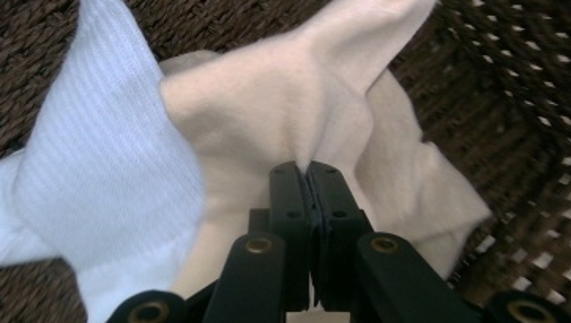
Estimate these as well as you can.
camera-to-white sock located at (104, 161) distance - 11.6cm
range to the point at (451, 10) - 17.1cm
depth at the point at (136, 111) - 11.4cm
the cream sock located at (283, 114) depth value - 9.9cm
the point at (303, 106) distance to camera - 9.9cm
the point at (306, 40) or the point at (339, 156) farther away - The point at (339, 156)
